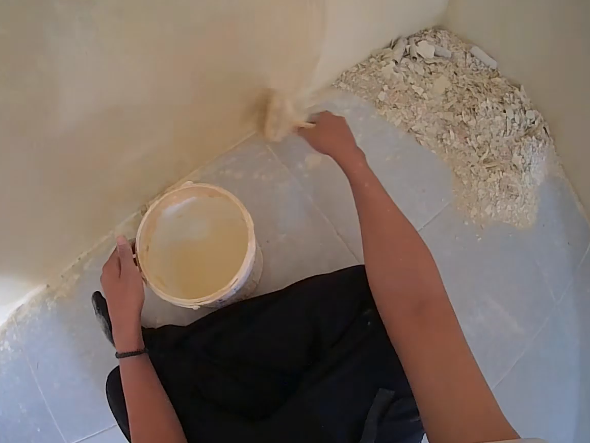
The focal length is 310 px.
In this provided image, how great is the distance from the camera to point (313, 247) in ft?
2.050

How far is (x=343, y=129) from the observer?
0.476m

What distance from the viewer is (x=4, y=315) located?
0.532m

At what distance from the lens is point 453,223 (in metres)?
0.643

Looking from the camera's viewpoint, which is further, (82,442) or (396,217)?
(82,442)

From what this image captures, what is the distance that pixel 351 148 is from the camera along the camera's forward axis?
44.8 centimetres

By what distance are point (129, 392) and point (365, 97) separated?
768 mm

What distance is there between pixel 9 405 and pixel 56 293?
39.4 centimetres

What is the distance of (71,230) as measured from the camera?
1.872 ft

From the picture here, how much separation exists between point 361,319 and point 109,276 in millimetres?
353

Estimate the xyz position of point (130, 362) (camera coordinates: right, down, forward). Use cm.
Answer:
(-20.9, 18.5, 33.9)

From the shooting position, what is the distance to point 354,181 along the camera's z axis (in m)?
0.421

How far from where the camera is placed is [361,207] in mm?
412

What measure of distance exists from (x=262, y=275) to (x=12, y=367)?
0.720m

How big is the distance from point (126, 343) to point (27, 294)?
1.627ft

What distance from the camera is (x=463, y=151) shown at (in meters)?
0.657

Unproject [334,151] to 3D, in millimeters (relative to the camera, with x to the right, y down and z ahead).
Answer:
(59, -100, 441)

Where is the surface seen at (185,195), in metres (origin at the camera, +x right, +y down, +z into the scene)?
(-0.170, -0.043, 0.471)

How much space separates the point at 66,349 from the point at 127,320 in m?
0.379

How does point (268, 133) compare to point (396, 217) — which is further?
point (268, 133)
